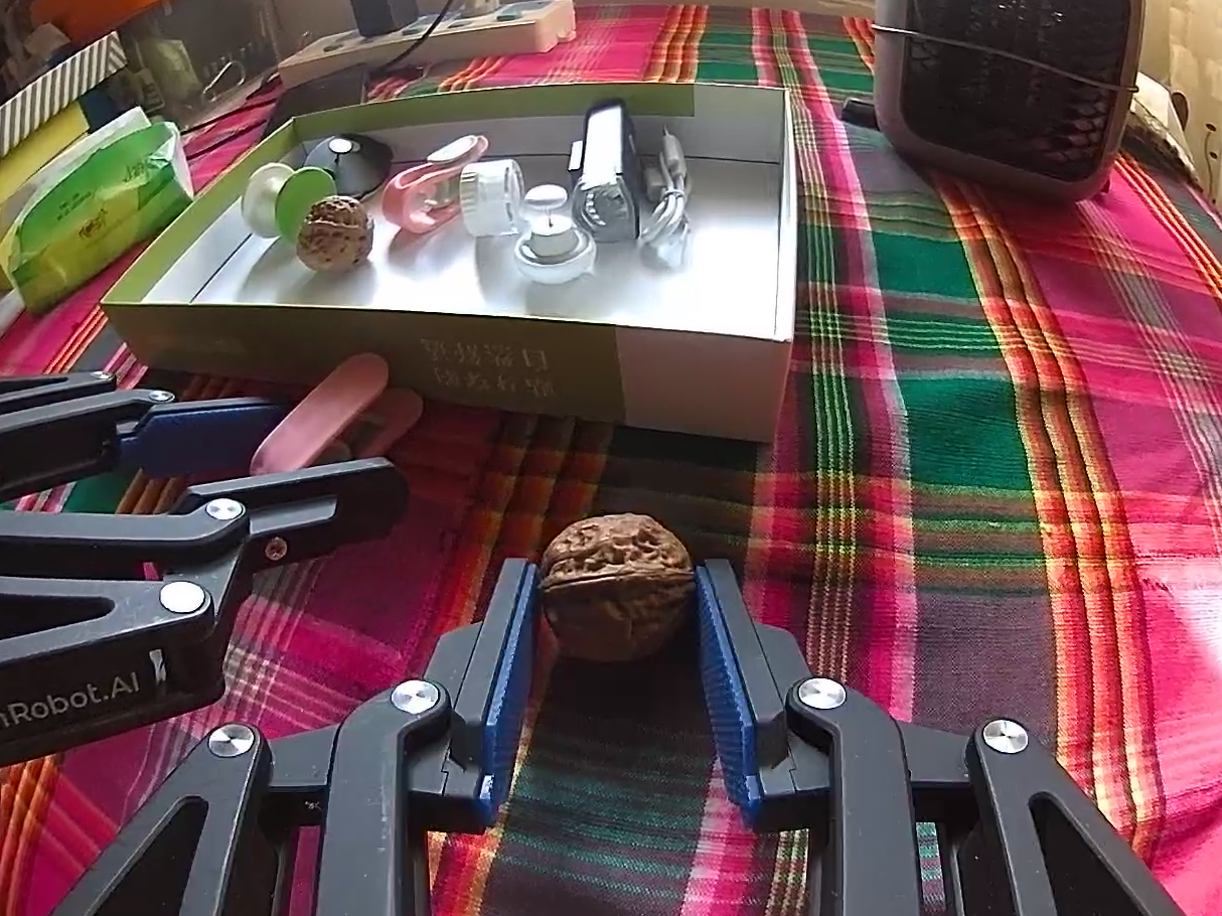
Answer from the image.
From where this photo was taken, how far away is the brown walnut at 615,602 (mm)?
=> It's 108 millimeters away.
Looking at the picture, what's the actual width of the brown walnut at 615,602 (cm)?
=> About 3 centimeters, judging by the image.
